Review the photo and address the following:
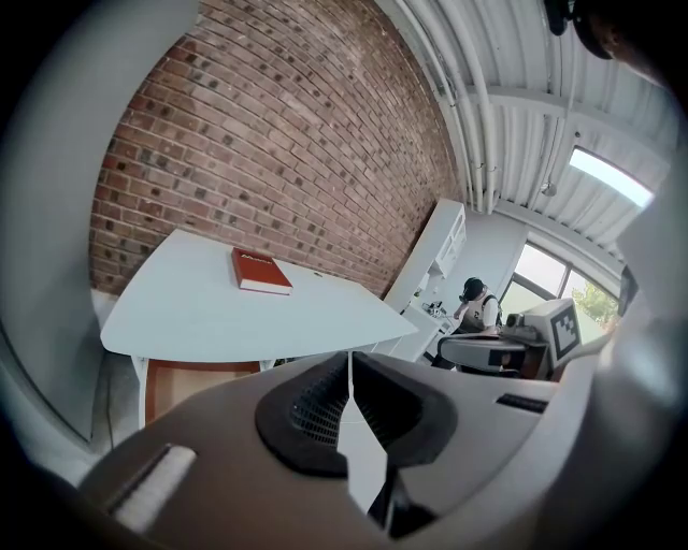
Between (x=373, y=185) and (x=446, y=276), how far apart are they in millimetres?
1939

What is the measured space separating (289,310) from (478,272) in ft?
9.07

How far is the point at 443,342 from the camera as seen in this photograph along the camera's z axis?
0.18m

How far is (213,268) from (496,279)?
308.4 centimetres

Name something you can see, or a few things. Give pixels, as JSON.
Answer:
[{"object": "drawer", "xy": [192, 378]}]

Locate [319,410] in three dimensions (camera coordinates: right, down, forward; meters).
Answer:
(-0.015, 0.071, 0.069)

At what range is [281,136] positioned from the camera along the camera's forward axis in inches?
22.16

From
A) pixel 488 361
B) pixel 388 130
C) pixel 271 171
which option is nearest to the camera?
pixel 488 361

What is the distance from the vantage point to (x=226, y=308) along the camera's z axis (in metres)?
0.32

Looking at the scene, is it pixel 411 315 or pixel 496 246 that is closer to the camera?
pixel 411 315

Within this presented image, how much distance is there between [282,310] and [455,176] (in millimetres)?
2482

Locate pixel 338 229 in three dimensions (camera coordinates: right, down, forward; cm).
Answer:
(-6.7, -29.0, 101.4)

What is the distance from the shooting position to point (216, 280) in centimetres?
38.1

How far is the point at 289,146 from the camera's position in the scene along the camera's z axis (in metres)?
0.61

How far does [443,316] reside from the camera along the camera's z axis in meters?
1.69

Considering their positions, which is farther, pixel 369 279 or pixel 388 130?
pixel 369 279

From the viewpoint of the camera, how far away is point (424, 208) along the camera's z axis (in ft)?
5.13

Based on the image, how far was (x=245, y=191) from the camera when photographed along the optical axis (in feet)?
1.95
